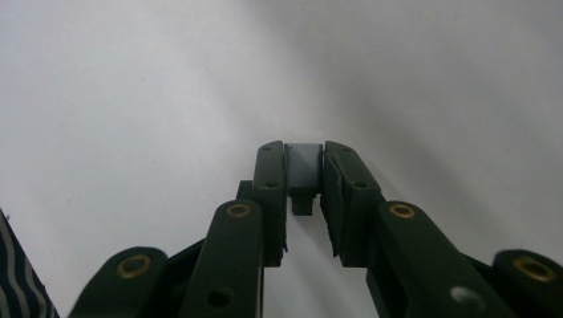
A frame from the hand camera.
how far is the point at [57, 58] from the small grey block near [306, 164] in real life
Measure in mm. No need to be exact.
141 mm
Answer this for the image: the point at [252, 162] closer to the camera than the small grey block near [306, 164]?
no
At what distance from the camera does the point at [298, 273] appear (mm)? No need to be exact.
120 mm
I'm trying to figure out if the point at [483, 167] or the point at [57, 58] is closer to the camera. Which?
the point at [483, 167]
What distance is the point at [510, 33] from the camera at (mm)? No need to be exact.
129 mm
